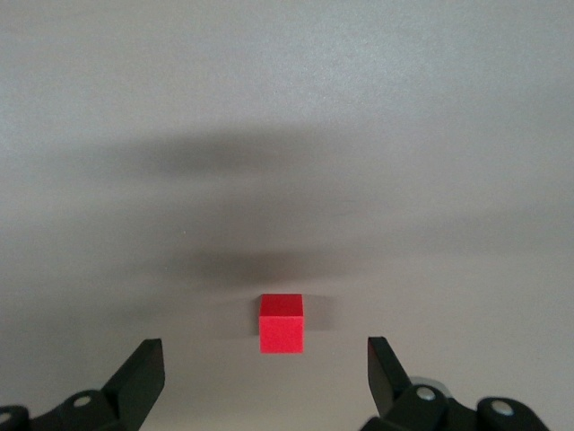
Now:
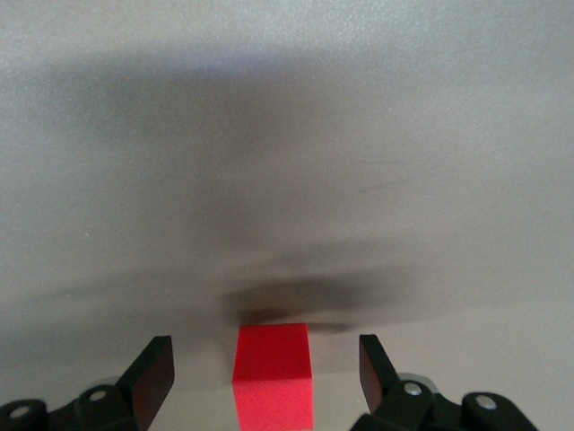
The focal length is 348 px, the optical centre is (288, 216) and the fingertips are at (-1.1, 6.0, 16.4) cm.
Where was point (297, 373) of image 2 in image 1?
[294, 314]
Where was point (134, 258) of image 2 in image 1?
[193, 246]
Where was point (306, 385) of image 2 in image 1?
[299, 321]
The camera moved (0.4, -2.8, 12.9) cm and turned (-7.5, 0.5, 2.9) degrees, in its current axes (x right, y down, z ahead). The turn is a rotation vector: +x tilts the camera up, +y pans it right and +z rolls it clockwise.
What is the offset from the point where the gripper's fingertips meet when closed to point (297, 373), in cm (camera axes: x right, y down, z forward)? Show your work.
Match in image 1: (294, 314)
Lens distortion: small
Corrected for the turn = (294, 314) rotated by (7.5, -0.5, -2.9) degrees = (295, 266)
Shift in y = 266 − 373 = -107 px
Pixels from centre = 266 − 216 = 50 px
Depth = (focal length × move down − pixels from centre × move ahead) ÷ shift = (348 × (-2.8) − 50 × 12.9) ÷ (-107) = (-974.4 − 645) ÷ (-107) = -1619.4 ÷ (-107) = 15.1 cm
Right of the camera = (x − centre x) × depth ÷ focal length = (297 − 288) × 15.1 ÷ 348 = 0.4 cm
Down from the camera = (y − centre y) × depth ÷ focal length = (373 − 216) × 15.1 ÷ 348 = 6.8 cm
Offset = (right, down, depth) − fingertips = (0.4, 6.8, 15.1) − (-1.1, 6.0, 16.4) = (1.5, 0.8, -1.3) cm
Between the fingers? yes
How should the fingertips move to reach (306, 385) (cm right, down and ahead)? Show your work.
Match in image 1: (299, 321)
Lens distortion: small
Corrected for the turn = (299, 321) rotated by (7.5, -0.5, -2.9) degrees = (300, 272)
Shift in y = 272 − 385 = -113 px
Pixels from centre = 272 − 216 = 56 px
Depth = (focal length × move down − pixels from centre × move ahead) ÷ shift = (348 × (-2.8) − 56 × 12.9) ÷ (-113) = (-974.4 − 722.4) ÷ (-113) = -1696.8 ÷ (-113) = 15.0 cm
Right of the camera = (x − centre x) × depth ÷ focal length = (306 − 288) × 15.0 ÷ 348 = 0.8 cm
Down from the camera = (y − centre y) × depth ÷ focal length = (385 − 216) × 15.0 ÷ 348 = 7.3 cm
Offset = (right, down, depth) − fingertips = (0.8, 7.3, 15.0) − (-1.1, 6.0, 16.4) = (1.9, 1.3, -1.4) cm
Between the fingers? maybe
